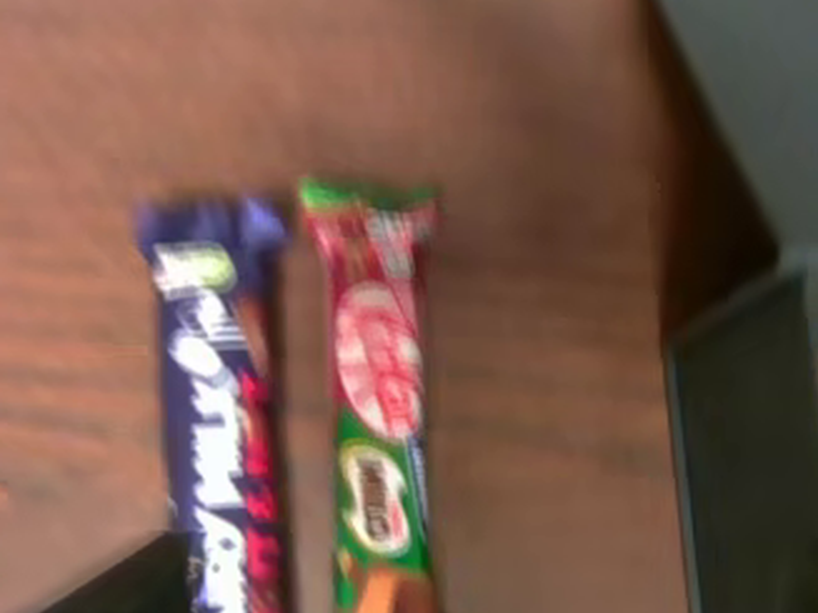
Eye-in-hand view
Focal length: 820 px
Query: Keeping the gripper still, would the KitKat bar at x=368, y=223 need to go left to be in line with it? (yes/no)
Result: no
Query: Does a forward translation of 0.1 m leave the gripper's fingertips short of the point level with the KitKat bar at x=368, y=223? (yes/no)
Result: yes
